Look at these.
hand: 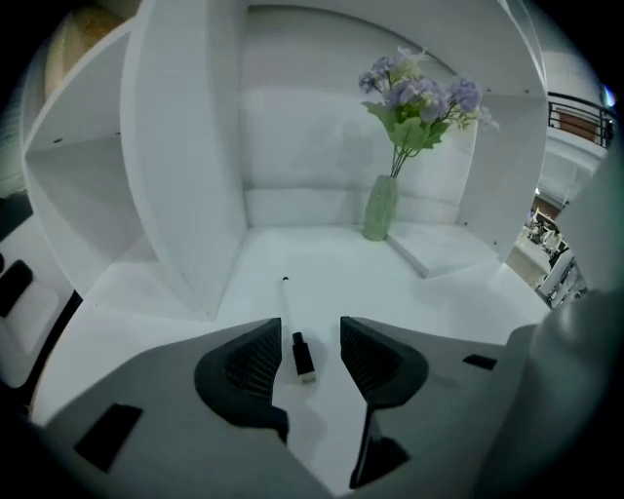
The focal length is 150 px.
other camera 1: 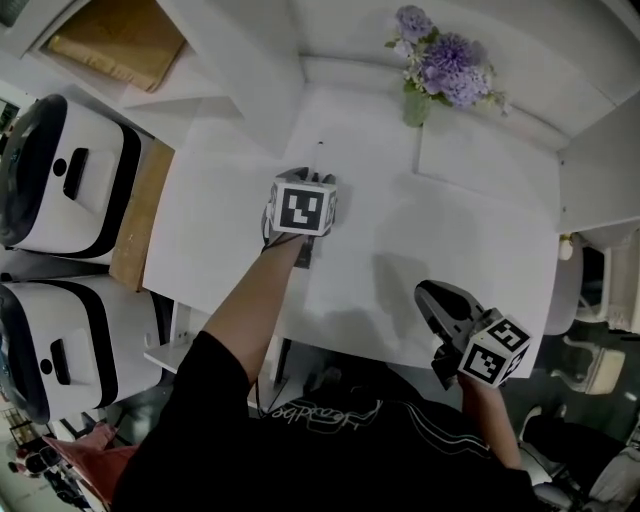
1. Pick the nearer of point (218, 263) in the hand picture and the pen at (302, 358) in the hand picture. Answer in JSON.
{"result": "pen at (302, 358) in the hand picture"}
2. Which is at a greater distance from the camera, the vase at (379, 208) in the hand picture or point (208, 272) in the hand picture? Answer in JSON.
{"result": "vase at (379, 208) in the hand picture"}
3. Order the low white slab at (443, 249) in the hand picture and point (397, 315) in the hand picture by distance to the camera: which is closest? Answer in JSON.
{"result": "point (397, 315) in the hand picture"}
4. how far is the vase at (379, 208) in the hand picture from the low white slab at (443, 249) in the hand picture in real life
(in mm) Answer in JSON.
{"result_mm": 179}
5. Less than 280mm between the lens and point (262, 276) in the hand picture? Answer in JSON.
{"result": true}
